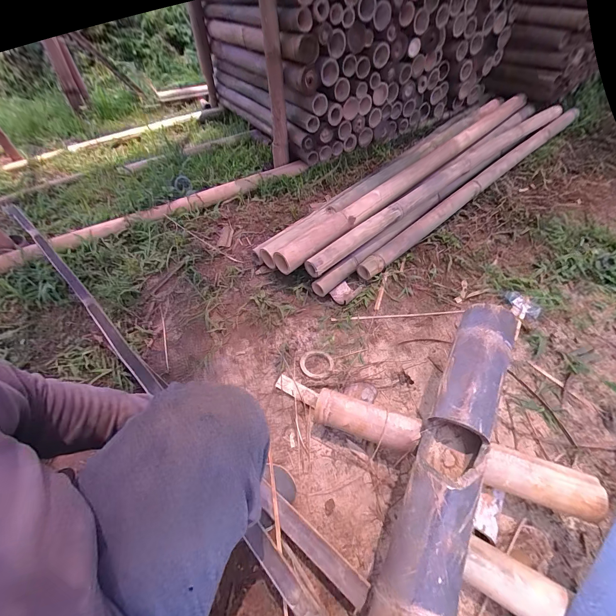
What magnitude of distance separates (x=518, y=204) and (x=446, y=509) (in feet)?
3.868

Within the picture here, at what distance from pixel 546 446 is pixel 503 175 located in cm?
113.5

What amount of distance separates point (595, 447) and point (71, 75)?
302.2 cm

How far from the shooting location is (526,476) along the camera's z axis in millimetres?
495

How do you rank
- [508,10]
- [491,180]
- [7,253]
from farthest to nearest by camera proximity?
[508,10]
[491,180]
[7,253]

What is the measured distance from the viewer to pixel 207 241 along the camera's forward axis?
3.550 feet

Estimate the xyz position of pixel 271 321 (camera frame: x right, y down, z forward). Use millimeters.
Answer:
(-103, 39, 842)

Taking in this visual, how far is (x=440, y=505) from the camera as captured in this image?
1.389 ft

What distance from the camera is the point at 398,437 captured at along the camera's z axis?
1.816ft

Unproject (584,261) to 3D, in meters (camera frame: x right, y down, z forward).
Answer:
(0.883, -0.148, 0.956)

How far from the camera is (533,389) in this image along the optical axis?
2.347 feet

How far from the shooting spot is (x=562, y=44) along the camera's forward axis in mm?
1471

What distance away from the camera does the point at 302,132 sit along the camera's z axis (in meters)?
1.284

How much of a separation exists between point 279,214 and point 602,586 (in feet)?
3.971

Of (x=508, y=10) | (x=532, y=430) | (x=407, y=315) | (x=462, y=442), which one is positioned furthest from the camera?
(x=508, y=10)

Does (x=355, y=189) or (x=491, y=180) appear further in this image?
(x=491, y=180)

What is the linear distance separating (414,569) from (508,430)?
404 mm

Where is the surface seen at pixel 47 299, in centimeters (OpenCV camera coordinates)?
(-81.7, -2.8, 93.8)

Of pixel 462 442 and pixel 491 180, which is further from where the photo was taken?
pixel 491 180

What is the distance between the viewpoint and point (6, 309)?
36.94 inches

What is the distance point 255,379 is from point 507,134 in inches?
63.14

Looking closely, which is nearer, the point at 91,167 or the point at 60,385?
the point at 60,385

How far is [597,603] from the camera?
0.405 m
